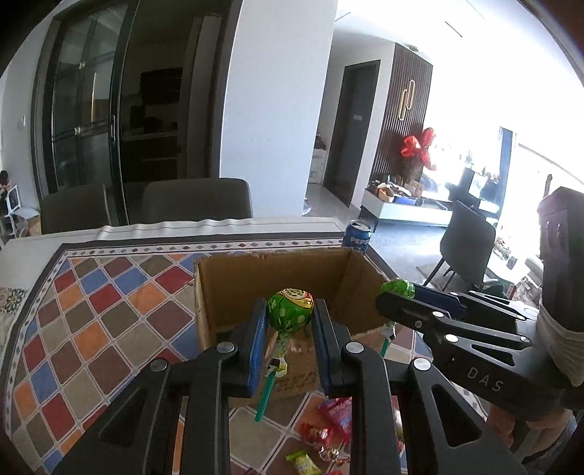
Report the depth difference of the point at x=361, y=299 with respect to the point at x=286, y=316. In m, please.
About 0.22 meters.
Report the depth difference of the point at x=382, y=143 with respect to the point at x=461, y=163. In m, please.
About -0.36 meters.
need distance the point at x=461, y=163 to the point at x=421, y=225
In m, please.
About 1.40 meters.
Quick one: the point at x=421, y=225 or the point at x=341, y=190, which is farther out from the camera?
The point at x=341, y=190.
